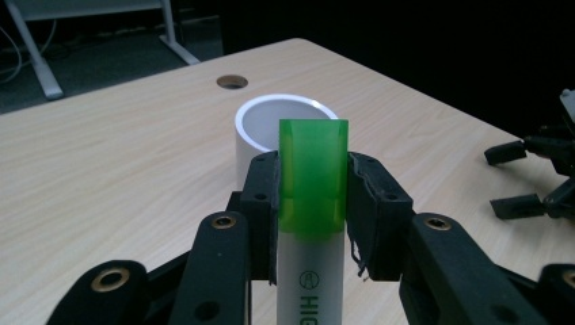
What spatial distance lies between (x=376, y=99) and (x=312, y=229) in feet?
1.398

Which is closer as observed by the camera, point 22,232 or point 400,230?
point 400,230

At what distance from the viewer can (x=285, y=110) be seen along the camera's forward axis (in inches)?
10.69

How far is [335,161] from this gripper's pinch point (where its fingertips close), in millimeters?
22

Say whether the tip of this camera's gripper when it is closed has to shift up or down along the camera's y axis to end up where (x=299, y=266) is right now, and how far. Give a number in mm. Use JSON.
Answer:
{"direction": "down", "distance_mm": 27}

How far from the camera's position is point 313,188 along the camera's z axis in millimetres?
94

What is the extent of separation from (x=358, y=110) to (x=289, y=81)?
12.6cm

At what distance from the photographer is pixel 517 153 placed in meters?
0.359

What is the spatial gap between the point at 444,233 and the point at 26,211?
1.069 feet

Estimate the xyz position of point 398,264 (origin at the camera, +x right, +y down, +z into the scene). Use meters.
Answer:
(0.029, 0.027, 0.078)

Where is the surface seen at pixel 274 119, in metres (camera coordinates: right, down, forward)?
(-0.012, -0.040, 0.276)

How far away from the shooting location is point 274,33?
54.33 inches

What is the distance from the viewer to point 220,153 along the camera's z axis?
0.339m

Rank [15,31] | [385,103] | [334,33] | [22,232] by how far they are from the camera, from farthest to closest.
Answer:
1. [15,31]
2. [334,33]
3. [385,103]
4. [22,232]

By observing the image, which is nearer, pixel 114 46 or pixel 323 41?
pixel 323 41

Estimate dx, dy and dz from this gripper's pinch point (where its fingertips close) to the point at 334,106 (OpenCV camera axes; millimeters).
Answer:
(61, -93, 334)

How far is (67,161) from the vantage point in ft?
0.997

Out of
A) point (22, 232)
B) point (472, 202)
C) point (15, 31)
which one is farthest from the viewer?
point (15, 31)

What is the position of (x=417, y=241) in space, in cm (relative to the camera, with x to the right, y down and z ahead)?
(3.0, 1.8, 6.7)

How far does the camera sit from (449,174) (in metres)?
0.364

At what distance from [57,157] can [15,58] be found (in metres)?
1.897

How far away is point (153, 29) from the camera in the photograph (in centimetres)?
209.6

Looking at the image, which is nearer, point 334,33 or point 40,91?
point 334,33

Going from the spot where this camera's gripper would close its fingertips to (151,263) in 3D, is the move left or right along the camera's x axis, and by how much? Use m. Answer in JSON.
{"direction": "left", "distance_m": 0.119}

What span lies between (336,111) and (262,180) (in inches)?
14.57

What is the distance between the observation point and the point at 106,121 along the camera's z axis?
0.361 m

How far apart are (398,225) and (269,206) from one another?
0.109ft
